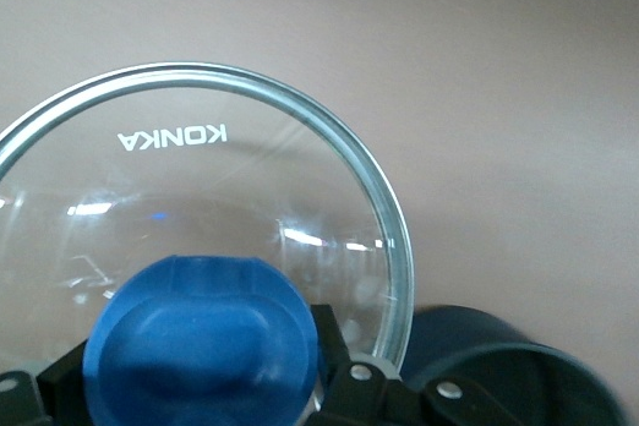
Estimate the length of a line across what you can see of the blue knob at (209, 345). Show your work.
Real span ≈ 5.8 cm
Opposite edges: (86, 345), (318, 345)
Span in the image = 318 - 86 = 232 px
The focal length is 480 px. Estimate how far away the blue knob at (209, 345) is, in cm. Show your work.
Depth = focal length · real span / span in the image = 480 · 5.8 / 232 = 12.0 cm
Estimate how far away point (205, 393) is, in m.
0.11
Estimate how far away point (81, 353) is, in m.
0.12
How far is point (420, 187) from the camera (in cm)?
36.5
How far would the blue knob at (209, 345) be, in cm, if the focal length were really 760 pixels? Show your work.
Depth = focal length · real span / span in the image = 760 · 5.8 / 232 = 19.0 cm
